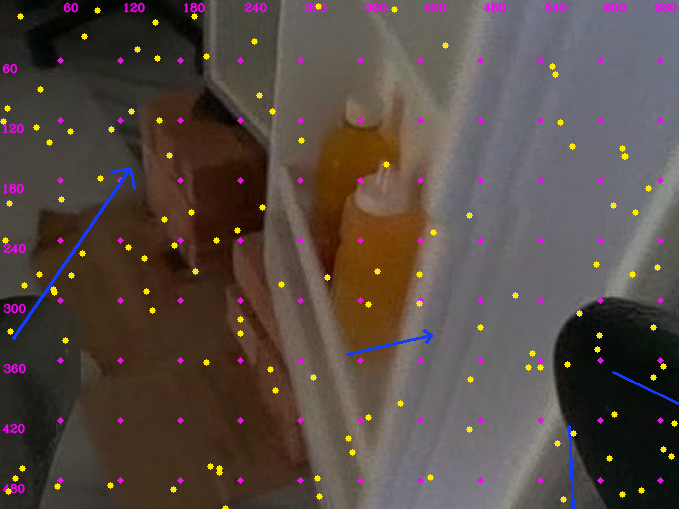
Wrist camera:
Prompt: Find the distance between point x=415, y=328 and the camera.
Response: 14 inches

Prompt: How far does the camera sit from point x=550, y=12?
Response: 10 inches

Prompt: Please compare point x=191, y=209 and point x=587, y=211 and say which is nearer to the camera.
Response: Point x=587, y=211

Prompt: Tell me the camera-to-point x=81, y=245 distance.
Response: 45 inches

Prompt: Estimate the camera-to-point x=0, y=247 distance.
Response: 45 inches

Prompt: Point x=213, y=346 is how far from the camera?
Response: 40 inches

